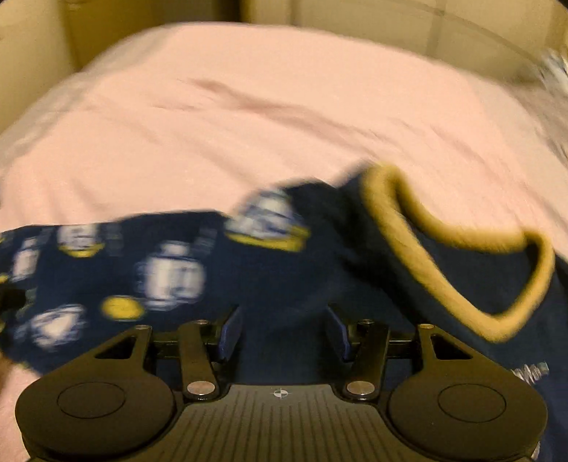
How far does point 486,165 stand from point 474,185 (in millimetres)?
68

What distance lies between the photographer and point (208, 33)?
0.578 meters

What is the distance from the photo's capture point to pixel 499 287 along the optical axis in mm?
163

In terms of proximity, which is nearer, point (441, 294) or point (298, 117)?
point (441, 294)

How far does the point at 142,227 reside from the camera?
0.198m

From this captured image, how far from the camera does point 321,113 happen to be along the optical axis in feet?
1.013

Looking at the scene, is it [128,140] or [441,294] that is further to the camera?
[128,140]

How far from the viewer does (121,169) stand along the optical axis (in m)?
0.257

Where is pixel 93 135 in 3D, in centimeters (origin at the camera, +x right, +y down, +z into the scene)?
(-28.1, -14.6, 31.1)

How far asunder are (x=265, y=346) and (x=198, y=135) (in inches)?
9.44

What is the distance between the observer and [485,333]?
138 mm

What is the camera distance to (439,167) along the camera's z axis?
257 millimetres

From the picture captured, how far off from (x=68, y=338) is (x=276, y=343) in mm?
149

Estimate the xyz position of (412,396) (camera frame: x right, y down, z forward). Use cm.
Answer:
(3.0, 3.8, 5.0)

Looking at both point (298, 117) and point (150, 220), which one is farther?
point (298, 117)

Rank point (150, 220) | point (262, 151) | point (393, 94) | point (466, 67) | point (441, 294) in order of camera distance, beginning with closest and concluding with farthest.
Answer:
point (441, 294) → point (150, 220) → point (262, 151) → point (393, 94) → point (466, 67)

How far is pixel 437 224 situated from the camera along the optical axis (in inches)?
7.65

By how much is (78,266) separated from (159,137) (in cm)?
18.2

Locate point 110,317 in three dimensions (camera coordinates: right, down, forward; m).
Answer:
(-0.120, 0.058, 0.152)

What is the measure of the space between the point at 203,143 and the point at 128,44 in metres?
0.686

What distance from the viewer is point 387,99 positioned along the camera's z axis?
353mm

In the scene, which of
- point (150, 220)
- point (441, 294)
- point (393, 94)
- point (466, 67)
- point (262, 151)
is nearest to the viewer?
point (441, 294)

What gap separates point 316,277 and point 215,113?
0.254 metres
